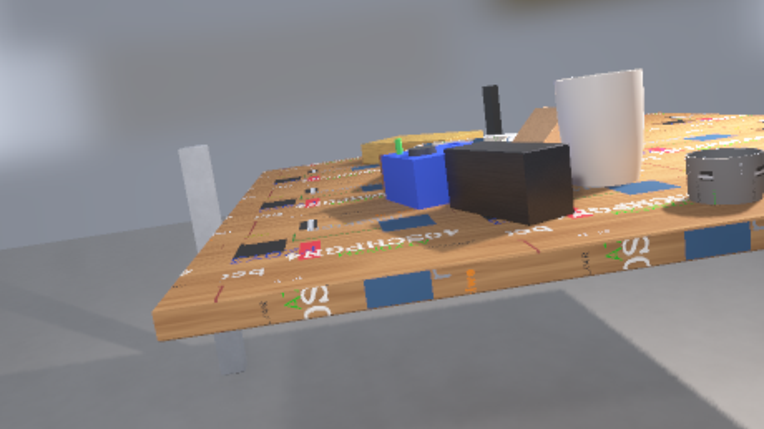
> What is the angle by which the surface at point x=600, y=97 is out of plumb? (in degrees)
1°
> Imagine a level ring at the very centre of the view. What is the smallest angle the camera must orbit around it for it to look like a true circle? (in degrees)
78°
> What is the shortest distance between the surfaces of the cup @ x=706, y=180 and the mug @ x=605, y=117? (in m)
0.089 meters
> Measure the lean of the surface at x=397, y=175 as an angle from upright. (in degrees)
0°
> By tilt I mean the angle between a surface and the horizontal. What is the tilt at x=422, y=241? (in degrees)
0°
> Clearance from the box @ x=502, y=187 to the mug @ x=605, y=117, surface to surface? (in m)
0.097 meters
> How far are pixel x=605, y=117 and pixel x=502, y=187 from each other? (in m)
0.181 meters
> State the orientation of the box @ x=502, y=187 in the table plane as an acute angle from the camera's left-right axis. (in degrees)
63°
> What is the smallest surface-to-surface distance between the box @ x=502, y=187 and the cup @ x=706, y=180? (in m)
0.112 meters
